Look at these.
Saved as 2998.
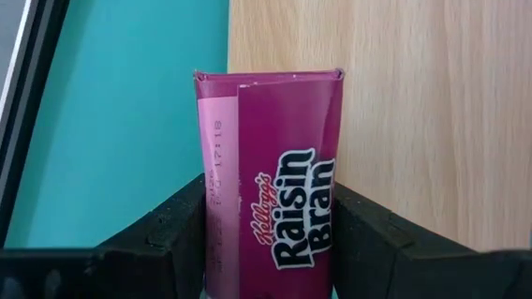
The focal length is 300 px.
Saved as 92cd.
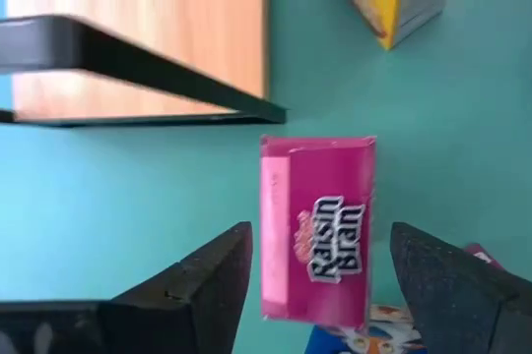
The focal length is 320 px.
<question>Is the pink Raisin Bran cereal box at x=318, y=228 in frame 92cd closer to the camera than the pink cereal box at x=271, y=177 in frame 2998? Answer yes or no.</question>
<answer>No.</answer>
